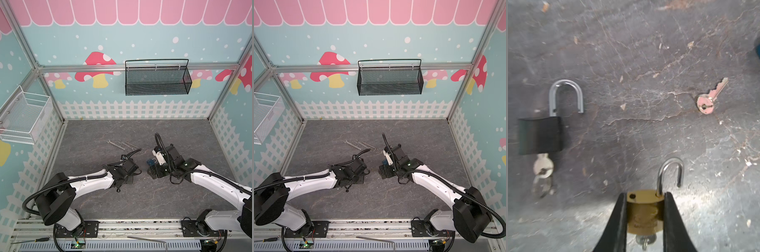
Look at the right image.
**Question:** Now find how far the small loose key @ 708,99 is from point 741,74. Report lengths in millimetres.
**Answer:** about 47 mm

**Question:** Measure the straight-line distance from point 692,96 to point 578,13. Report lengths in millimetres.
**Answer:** about 132 mm

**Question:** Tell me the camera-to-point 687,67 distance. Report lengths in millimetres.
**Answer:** about 135 mm

